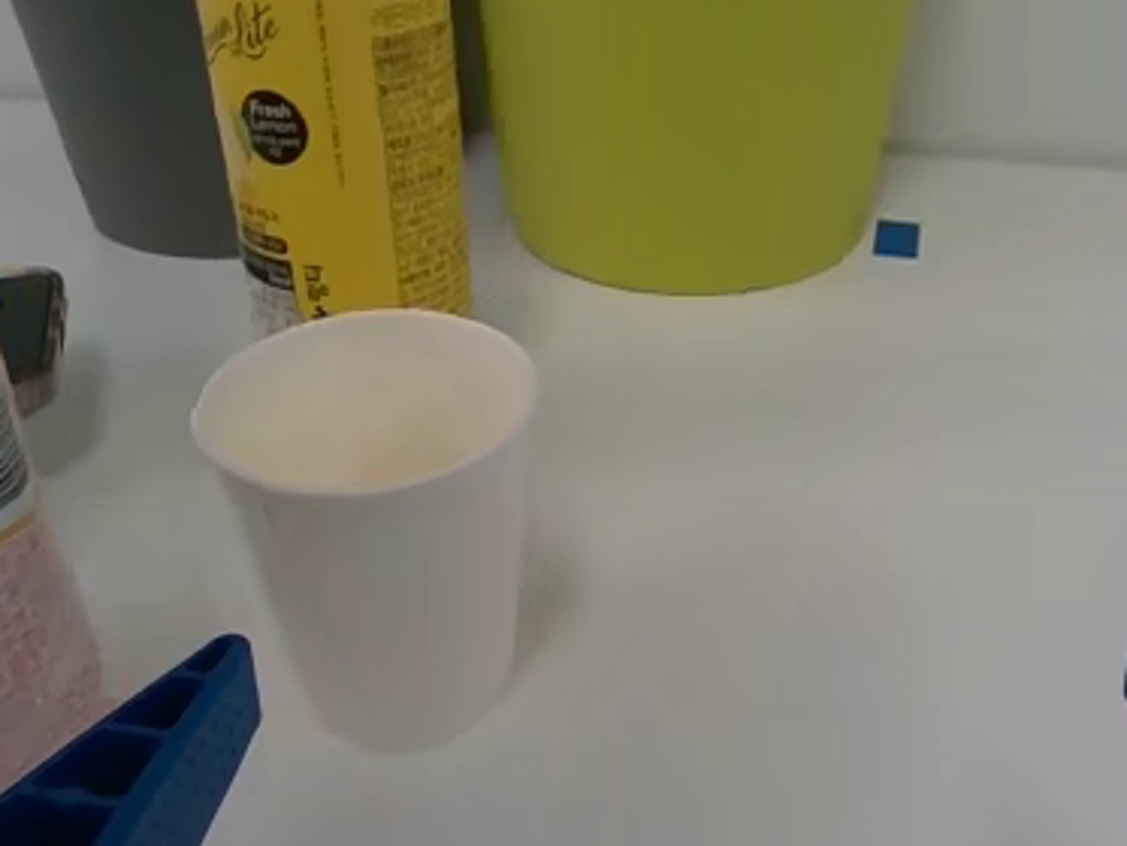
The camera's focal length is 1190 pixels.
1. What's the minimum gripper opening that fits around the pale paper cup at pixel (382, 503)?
5.9cm
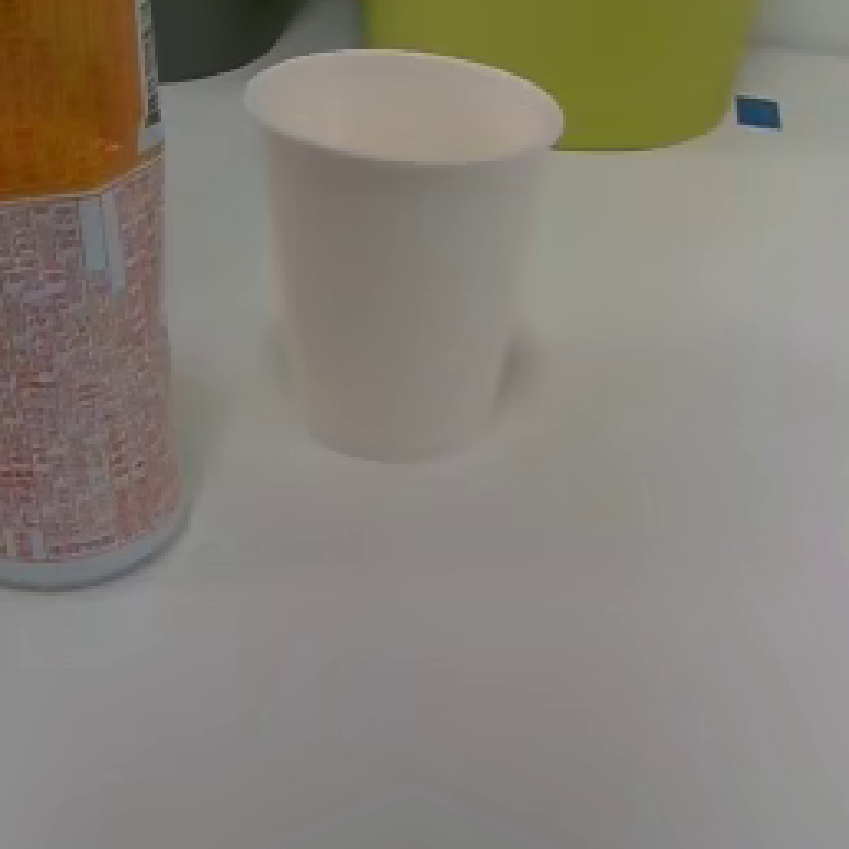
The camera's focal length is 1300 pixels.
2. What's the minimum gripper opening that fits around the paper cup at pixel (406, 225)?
5.8cm
